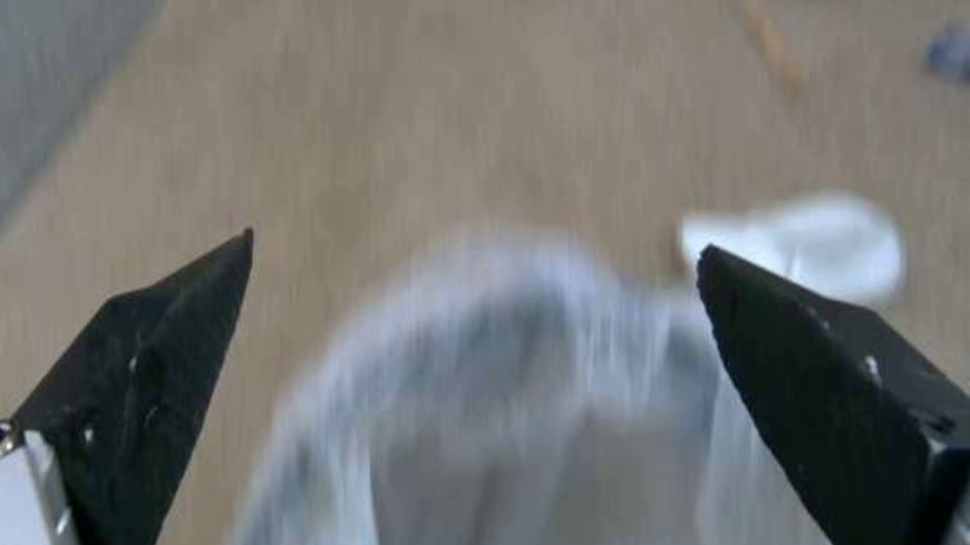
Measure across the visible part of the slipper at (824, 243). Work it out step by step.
Actual span ≈ 23.1 cm
Edges: (683, 221), (904, 256)
Span in pixels = sqrt((904 - 683)^2 + (256 - 221)^2) = 224 px
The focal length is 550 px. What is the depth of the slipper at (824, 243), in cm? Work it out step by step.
Distance = focal length * actual span / span in pixels = 550 * 23.1 / 224 = 56.7 cm
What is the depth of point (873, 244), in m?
0.565
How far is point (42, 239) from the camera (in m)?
0.507
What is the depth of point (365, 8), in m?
0.729
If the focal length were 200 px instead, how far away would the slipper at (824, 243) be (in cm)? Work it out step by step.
Distance = focal length * actual span / span in pixels = 200 * 23.1 / 224 = 20.6 cm
